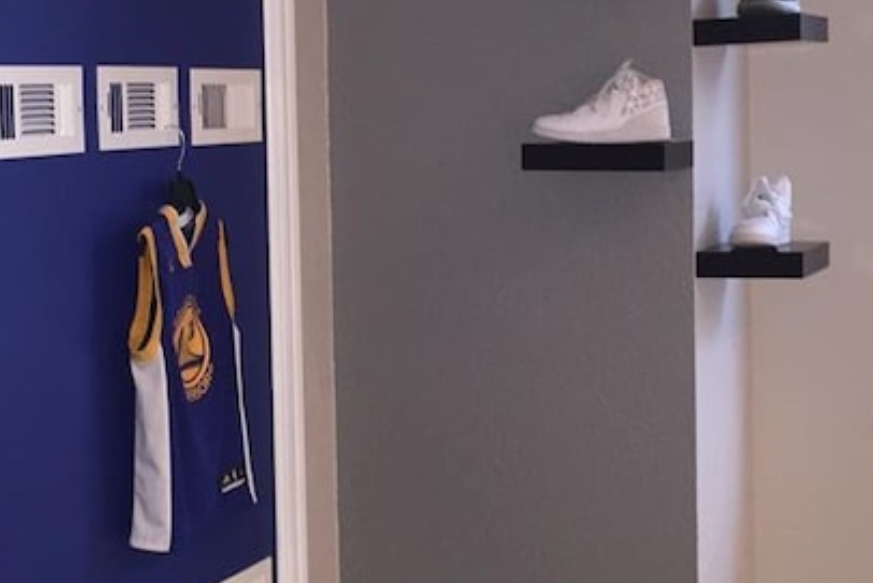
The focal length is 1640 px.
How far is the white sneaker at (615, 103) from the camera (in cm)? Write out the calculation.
Edges: (532, 126), (671, 125)
Physical size parallel to the image plane: about 24.8 cm
Apparent size = sqrt((671 - 532)^2 + (126 - 125)^2) = 139 px
Depth = focal length * physical size / apparent size = 1640 * 24.8 / 139 = 292.6 cm
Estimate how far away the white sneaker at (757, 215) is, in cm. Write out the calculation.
Edges: (760, 177), (760, 246)
Physical size parallel to the image plane: about 12.8 cm
Apparent size = 246 - 177 = 69 px
Depth = focal length * physical size / apparent size = 1640 * 12.8 / 69 = 304.2 cm
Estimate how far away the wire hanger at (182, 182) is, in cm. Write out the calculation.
Edges: (177, 133), (194, 220)
Physical size parallel to the image plane: about 15.4 cm
Apparent size = sqrt((194 - 177)^2 + (220 - 133)^2) = 89 px
Depth = focal length * physical size / apparent size = 1640 * 15.4 / 89 = 283.8 cm
